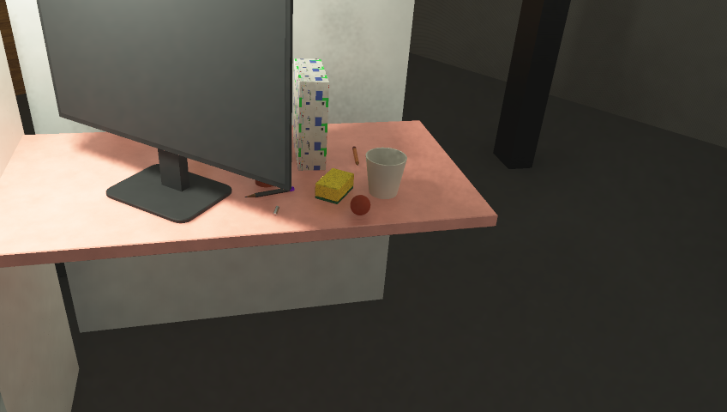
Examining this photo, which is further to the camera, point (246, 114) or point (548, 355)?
point (548, 355)

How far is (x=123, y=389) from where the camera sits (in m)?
1.848

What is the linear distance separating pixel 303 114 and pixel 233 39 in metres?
0.337

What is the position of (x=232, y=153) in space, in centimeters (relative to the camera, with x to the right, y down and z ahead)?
(-24.9, -10.0, 115.7)

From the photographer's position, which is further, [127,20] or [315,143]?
[315,143]

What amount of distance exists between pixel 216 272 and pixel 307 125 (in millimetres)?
876

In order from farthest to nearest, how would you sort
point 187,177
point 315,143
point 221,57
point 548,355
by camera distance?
point 548,355, point 315,143, point 187,177, point 221,57

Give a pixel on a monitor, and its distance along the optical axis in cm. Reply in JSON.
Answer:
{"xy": [179, 90], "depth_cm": 115.0}

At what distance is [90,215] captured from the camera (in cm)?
120.2

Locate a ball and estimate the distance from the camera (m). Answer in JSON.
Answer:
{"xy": [360, 204], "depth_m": 1.245}

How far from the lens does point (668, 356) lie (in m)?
2.135

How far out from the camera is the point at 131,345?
2.007 m

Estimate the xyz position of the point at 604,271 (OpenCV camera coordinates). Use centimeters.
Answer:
(101.3, 27.5, 255.6)

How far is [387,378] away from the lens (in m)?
1.959

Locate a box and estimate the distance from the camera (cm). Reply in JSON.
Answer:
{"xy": [310, 114], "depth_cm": 135.9}

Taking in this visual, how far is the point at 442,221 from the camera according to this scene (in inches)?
50.59

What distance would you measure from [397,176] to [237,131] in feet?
1.194

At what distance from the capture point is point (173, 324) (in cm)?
210.4

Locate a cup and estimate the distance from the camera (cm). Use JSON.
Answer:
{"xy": [385, 174], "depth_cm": 129.6}

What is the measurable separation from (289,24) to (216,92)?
0.216 metres

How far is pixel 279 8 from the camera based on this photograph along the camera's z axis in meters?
0.974
